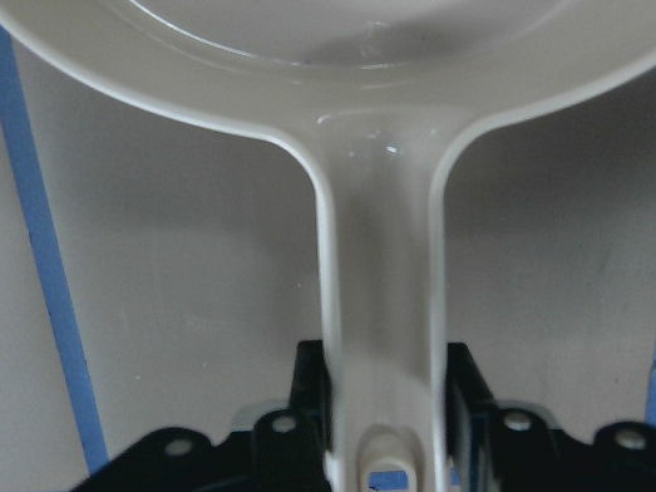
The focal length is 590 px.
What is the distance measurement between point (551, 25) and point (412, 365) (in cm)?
11.1

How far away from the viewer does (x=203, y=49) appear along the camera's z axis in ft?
0.61

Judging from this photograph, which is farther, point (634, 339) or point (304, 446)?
point (634, 339)

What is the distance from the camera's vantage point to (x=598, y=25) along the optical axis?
158 mm

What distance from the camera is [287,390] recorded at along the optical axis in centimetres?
23.9

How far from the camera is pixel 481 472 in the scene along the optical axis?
115 millimetres

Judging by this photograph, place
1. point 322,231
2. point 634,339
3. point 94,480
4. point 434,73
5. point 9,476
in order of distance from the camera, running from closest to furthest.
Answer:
point 94,480 → point 322,231 → point 434,73 → point 634,339 → point 9,476

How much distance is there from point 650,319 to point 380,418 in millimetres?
135

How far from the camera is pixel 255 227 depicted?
0.701 feet

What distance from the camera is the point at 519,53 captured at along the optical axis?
0.17 metres

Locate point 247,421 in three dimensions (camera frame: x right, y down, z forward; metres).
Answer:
(-0.015, 0.034, 0.114)

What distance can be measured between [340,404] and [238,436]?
39 millimetres

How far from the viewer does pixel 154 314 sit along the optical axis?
22.6 cm

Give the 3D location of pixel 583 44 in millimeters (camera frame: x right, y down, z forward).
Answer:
(69, -54, 155)

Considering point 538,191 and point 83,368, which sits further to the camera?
point 83,368

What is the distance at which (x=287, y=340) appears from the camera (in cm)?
23.1

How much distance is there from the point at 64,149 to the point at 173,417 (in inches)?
4.48

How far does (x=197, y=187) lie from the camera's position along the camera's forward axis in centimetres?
20.8

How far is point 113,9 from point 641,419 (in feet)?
0.83

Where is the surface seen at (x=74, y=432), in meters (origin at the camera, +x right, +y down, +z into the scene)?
(-0.104, 0.077, 0.246)

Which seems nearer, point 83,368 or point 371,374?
point 371,374

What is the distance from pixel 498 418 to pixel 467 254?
0.11 m

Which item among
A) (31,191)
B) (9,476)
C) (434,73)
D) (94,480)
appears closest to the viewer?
(94,480)
